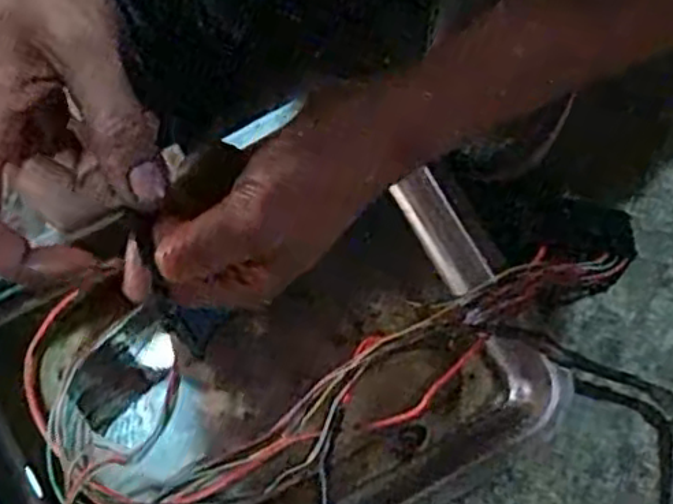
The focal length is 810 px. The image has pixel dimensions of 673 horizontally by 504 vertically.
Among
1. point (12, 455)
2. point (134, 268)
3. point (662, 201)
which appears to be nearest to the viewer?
point (134, 268)

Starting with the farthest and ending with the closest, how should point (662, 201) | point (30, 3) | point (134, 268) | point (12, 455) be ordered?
point (662, 201), point (12, 455), point (134, 268), point (30, 3)

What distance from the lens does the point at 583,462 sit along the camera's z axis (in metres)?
0.54

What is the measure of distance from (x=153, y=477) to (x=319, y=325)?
0.476ft

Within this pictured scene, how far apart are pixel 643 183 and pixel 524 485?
0.23 m

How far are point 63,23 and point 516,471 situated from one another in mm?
394

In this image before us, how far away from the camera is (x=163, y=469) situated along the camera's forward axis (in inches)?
19.68

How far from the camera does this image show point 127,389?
0.51 m

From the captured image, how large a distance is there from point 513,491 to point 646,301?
0.16 m

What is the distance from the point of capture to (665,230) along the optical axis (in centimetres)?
57.6

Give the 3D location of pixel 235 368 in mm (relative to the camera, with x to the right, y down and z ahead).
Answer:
(-67, 77, 527)

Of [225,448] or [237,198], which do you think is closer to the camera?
[237,198]

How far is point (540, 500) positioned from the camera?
528 mm

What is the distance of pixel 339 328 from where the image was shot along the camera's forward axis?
0.53m

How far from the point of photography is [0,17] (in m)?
0.29

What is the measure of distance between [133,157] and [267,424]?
0.845 ft

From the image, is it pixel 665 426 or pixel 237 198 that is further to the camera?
pixel 665 426

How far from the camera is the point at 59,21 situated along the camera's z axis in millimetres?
291

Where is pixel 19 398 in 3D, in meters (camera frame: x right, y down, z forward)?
(-0.206, 0.095, 0.506)

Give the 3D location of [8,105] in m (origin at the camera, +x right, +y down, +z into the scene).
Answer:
(-0.120, -0.054, 0.292)

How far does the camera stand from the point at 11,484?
490 millimetres

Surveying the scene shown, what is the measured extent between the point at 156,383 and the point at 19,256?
0.784 ft
